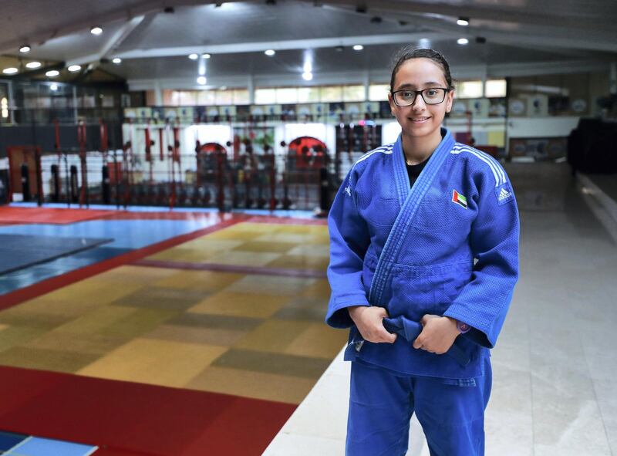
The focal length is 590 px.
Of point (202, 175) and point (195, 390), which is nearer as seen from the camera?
point (195, 390)

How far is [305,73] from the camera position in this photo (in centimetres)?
2233

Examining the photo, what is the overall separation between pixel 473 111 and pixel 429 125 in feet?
61.3

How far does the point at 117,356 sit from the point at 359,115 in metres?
15.9

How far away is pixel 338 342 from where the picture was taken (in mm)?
5242

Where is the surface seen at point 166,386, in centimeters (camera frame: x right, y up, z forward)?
(-104, -116, 430)

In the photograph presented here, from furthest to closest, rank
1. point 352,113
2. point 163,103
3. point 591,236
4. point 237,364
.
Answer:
point 163,103, point 352,113, point 591,236, point 237,364

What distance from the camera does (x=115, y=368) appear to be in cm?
468

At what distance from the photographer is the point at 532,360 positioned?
4.04 m

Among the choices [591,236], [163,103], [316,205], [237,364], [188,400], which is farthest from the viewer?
[163,103]

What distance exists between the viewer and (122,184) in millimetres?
16672

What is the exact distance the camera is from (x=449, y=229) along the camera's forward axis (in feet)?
5.90

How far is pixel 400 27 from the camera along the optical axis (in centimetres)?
1594

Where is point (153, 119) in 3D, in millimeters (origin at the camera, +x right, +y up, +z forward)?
(-4860, 3401, 18359)

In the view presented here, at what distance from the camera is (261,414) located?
3791 mm

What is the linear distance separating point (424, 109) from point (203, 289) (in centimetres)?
570

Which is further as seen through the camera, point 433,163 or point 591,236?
point 591,236

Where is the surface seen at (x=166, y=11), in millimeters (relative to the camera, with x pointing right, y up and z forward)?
(-3294, 5044, 13664)

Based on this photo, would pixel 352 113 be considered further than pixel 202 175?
Yes

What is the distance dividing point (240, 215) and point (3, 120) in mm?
8239

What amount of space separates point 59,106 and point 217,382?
17.4 metres

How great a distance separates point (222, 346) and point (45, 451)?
200 centimetres

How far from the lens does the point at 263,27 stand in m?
16.0
